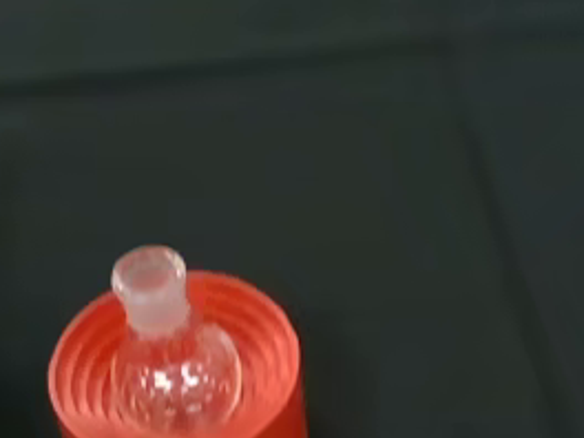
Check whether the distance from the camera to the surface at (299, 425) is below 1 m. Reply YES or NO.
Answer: YES
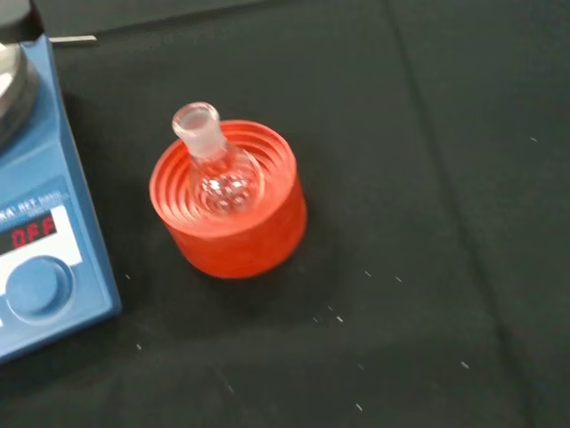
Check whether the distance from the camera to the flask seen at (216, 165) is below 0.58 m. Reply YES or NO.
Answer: YES
